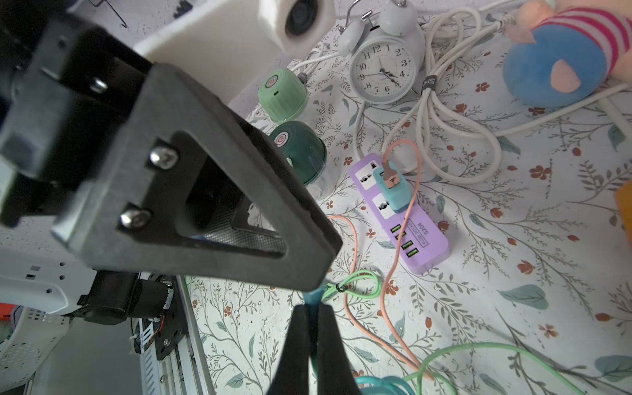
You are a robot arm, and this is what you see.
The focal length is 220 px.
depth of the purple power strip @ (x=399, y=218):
264 mm
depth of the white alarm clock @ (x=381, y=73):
346 mm
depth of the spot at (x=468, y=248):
243 mm
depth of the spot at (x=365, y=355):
249 mm
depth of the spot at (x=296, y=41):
110 mm
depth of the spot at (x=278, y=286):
72 mm
